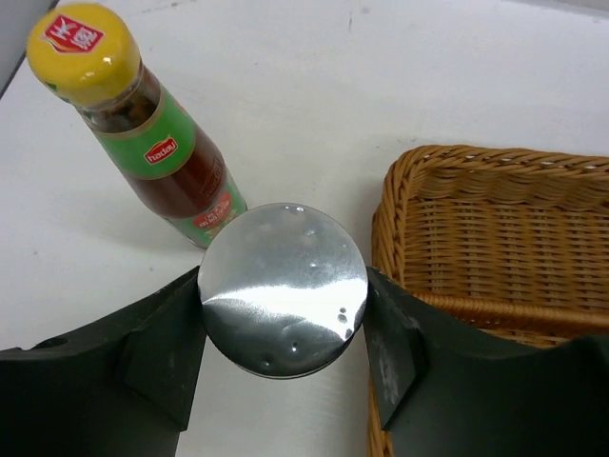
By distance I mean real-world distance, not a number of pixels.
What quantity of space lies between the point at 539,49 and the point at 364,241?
248 mm

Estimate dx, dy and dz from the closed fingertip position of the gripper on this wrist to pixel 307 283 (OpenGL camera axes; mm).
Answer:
(8, 1, 29)

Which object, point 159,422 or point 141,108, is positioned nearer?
point 159,422

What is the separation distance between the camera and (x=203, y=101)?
331 millimetres

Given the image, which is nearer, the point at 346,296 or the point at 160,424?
the point at 160,424

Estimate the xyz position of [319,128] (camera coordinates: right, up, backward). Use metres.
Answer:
(0.019, 0.091, -0.320)

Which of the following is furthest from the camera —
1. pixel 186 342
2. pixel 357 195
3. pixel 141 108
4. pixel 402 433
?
pixel 357 195

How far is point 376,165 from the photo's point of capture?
1.013 ft

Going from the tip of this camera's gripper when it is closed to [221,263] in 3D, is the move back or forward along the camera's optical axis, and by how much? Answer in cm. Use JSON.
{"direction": "back", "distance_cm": 2.5}

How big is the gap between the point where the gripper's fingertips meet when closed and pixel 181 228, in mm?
110

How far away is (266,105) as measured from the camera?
0.328m

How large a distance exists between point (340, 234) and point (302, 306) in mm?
28

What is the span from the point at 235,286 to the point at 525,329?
229 mm

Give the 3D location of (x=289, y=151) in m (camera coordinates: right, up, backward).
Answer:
(-0.007, 0.069, -0.314)

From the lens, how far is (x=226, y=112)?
32.7 cm

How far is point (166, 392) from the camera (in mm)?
101

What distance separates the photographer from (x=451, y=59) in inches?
13.22

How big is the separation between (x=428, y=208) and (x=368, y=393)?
143 millimetres

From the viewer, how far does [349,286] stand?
12.1cm

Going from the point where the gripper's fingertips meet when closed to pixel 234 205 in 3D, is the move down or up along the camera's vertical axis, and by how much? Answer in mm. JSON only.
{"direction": "up", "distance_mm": 36}

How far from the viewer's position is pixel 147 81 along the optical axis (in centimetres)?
13.7

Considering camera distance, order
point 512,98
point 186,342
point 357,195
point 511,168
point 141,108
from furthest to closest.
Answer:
point 512,98 > point 357,195 > point 511,168 > point 141,108 > point 186,342

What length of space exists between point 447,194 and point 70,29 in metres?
0.251

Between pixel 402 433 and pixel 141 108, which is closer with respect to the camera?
pixel 402 433

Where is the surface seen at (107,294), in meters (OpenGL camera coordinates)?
(-0.148, -0.047, -0.286)

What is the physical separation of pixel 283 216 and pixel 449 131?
0.796ft

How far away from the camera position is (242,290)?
12.0cm
